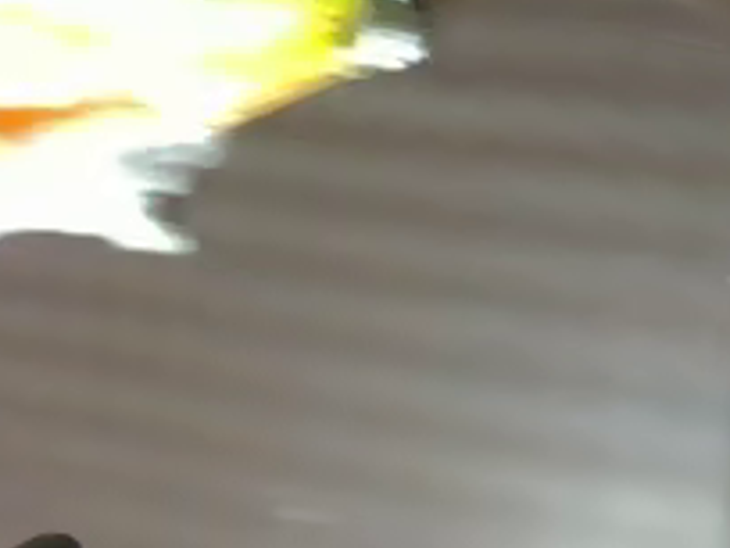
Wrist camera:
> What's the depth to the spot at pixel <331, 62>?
About 28.7 centimeters.
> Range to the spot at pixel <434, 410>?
About 29.6 centimeters.
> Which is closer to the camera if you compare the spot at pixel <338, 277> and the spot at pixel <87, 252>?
The spot at pixel <338, 277>.
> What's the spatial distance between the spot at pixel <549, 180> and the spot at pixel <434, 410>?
About 6.6 centimeters.
